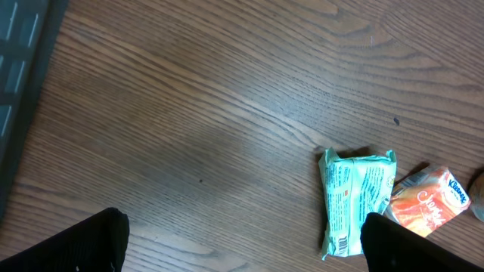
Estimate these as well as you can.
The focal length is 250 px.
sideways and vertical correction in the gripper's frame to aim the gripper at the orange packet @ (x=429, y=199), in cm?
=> Right: 18.8 cm, down: 9.3 cm.
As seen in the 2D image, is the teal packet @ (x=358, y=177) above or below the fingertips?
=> Above.
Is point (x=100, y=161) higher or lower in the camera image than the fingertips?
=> Higher.
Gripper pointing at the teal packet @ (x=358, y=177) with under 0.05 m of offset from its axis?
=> No.
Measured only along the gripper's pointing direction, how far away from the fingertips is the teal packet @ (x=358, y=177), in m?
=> 0.121 m.
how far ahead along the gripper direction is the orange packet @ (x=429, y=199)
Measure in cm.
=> 12.2 cm.
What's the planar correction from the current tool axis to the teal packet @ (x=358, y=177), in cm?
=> Right: 11.1 cm, down: 6.5 cm.
